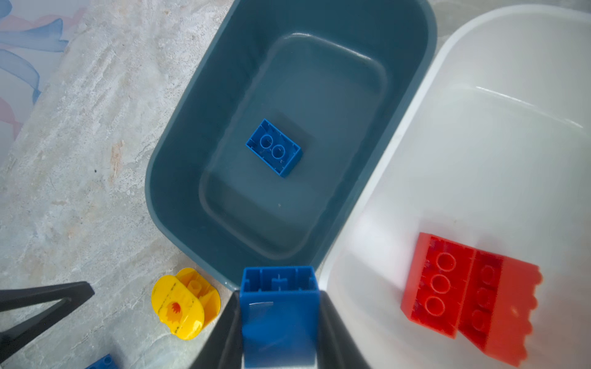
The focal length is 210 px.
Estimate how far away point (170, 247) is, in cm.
24.2
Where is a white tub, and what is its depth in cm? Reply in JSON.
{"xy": [481, 177], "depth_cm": 17.6}
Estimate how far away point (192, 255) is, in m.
0.161
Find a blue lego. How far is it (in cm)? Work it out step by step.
Location: (269, 144)
Opposite edges: (254, 132), (295, 165)
Size in the image = √((295 − 254)² + (165 − 132)²) = 53 px
True size ≈ 5.2 cm
Distance = focal length × true size / size in the image = 210 × 5.2 / 53 = 20.6 cm
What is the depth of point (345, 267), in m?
0.190
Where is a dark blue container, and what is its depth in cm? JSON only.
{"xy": [319, 65], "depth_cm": 22.0}
